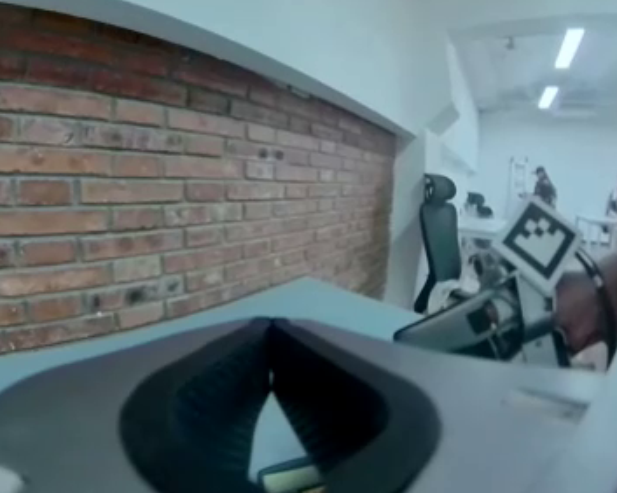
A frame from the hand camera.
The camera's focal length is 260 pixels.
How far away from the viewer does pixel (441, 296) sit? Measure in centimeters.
128.7 cm.
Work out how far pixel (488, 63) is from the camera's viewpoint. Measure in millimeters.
3203 mm.
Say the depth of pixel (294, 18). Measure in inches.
21.5 in.
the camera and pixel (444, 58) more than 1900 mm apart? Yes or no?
No.
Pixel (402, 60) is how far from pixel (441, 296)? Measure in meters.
1.236 m.
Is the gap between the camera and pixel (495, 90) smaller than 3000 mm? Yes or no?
No.
